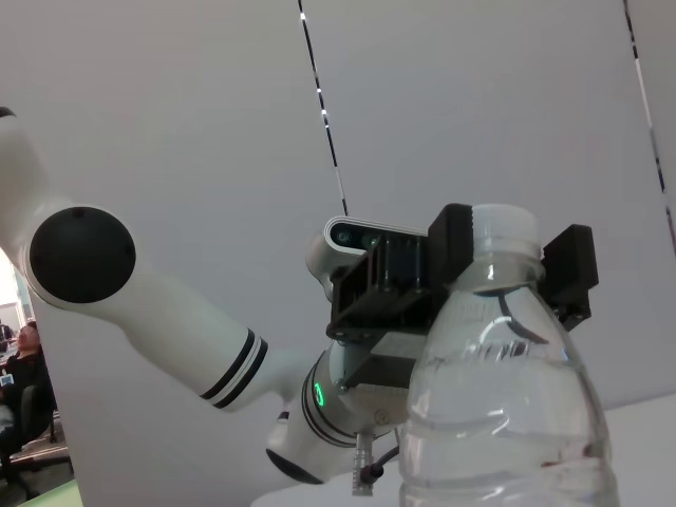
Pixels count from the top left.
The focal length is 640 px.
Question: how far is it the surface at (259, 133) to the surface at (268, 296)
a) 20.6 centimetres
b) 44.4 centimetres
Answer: a)

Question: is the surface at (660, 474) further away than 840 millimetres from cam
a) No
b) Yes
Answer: a)

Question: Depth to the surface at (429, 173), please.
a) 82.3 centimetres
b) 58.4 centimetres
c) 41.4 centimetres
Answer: a)

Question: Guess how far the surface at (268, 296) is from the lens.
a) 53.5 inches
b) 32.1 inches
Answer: b)

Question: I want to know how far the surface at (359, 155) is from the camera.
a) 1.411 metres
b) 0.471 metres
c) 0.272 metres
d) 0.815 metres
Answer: d)

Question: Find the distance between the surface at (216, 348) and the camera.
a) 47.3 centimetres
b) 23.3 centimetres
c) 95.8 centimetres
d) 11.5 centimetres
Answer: a)

